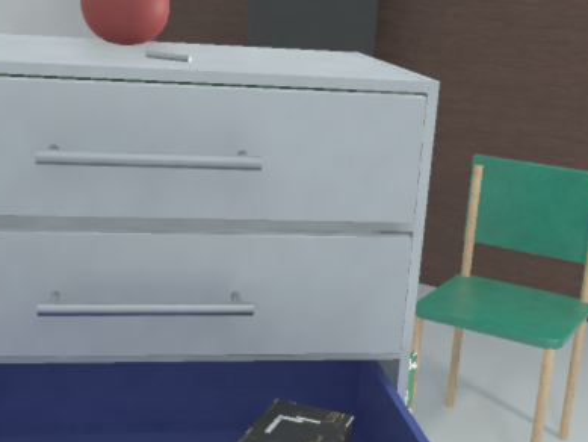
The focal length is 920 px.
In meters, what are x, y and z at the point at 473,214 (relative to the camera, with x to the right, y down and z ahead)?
(0.565, -0.021, 2.893)

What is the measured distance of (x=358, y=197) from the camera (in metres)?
0.733

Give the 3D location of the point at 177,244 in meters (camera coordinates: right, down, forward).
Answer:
(-0.091, 0.018, 0.717)

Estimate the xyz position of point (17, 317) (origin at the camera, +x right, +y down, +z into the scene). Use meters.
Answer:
(-0.214, 0.074, 0.710)

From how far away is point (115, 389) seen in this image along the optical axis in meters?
0.830

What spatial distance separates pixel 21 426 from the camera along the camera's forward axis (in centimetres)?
82.3

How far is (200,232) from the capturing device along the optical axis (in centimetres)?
72.5

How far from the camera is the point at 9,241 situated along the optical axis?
0.694 m

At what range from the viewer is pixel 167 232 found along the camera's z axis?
719 mm

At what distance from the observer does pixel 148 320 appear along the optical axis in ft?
2.393

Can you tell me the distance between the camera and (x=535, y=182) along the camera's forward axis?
2.787 m

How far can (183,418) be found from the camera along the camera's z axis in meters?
0.848
